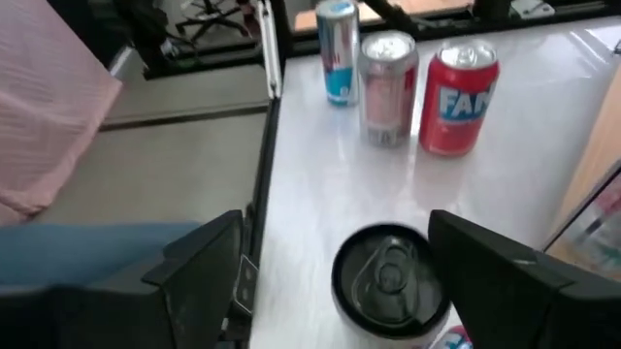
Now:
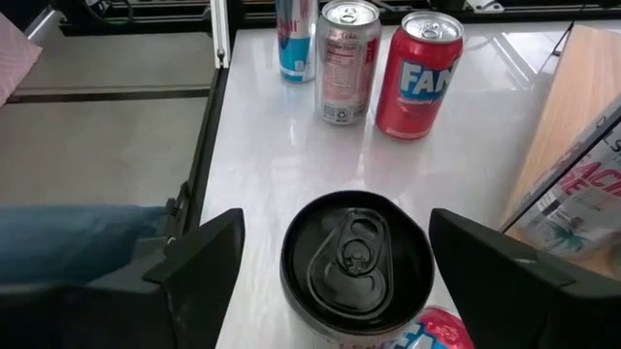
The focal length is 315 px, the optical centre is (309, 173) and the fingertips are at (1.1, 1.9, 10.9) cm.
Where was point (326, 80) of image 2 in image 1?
[368, 107]
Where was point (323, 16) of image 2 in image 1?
[363, 53]
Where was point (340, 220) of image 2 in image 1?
[378, 246]
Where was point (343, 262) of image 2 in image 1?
[379, 282]
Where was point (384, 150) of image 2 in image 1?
[429, 167]
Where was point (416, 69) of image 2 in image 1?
[453, 94]
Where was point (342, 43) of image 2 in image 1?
[381, 74]
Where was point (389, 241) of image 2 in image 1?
[416, 264]
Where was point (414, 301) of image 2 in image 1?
[438, 314]
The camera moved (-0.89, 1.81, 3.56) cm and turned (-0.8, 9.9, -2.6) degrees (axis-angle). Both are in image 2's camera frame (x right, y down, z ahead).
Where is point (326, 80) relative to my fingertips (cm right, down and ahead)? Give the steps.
Match in image 1: (368, 107)
Lens distortion: small
Corrected for the turn = (368, 107) rotated by (0.8, -9.9, 2.6) degrees = (316, 105)
Disparity in y = 105 - 80 = 25 px
Pixels from centre = 105 - 173 = -68 px
Depth = (focal length * move down - pixels from centre * move ahead) / disparity = (315 * 1.81 - (-68) * 3.56) / 25 = (570.15 - (-242.08)) / 25 = 812.23 / 25 = 32.5 cm
Right of the camera = (x - centre x) * depth / focal length = (326 - 309) * 32.5 / 315 = 1.8 cm
Down from the camera = (y - centre y) * depth / focal length = (80 - 173) * 32.5 / 315 = -9.6 cm
Offset = (right, down, depth) - fingertips = (1.8, -9.6, 32.5) - (1.1, 1.9, 10.9) = (0.7, -11.5, 21.6) cm
Between the fingers? no
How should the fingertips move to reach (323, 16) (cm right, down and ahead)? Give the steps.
Match in image 1: (363, 53)
Lens distortion: small
Corrected for the turn = (363, 53) rotated by (0.8, -9.9, 2.6) degrees = (314, 51)
Disparity in y = 51 - 16 = 35 px
Pixels from centre = 51 - 173 = -122 px
Depth = (focal length * move down - pixels from centre * move ahead) / disparity = (315 * 1.81 - (-122) * 3.56) / 35 = (570.15 - (-434.32)) / 35 = 1004.47 / 35 = 28.7 cm
Right of the camera = (x - centre x) * depth / focal length = (323 - 309) * 28.7 / 315 = 1.3 cm
Down from the camera = (y - centre y) * depth / focal length = (16 - 173) * 28.7 / 315 = -14.3 cm
Offset = (right, down, depth) - fingertips = (1.3, -14.3, 28.7) - (1.1, 1.9, 10.9) = (0.2, -16.2, 17.8) cm
Between the fingers? no
